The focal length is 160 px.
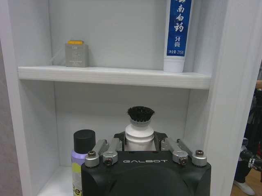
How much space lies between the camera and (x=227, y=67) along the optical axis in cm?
18.2

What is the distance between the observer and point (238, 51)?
177mm

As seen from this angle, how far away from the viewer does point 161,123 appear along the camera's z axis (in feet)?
1.060

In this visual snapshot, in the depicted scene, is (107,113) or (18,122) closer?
(18,122)

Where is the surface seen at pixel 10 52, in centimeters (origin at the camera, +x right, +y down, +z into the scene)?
(-16.0, -6.3, 21.0)

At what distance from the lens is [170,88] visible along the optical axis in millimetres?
305

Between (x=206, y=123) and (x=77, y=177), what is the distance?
208 mm

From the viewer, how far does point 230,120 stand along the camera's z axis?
195 millimetres

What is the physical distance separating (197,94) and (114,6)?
0.670ft

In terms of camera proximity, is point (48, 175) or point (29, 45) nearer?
point (29, 45)

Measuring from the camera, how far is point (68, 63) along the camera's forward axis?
26.4 centimetres

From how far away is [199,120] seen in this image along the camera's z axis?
243 millimetres

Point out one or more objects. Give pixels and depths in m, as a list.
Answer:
- white bottle [139,136]: 0.196 m
- purple bottle [82,153]: 0.245 m

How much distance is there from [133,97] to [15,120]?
0.640 ft

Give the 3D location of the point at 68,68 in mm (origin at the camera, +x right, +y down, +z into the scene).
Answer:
(-90, -46, 231)

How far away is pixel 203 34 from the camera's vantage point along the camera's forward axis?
9.54 inches

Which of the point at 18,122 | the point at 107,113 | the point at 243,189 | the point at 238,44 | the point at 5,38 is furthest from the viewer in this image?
the point at 243,189

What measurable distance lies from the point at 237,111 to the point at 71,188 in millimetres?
304
